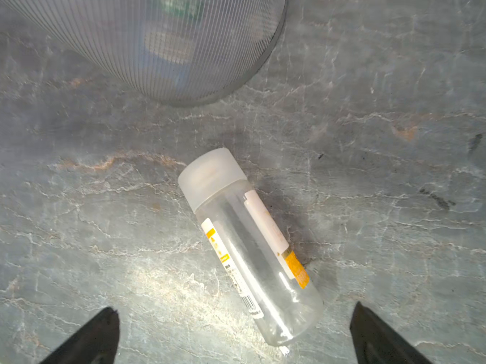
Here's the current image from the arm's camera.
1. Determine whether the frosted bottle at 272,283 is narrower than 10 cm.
yes
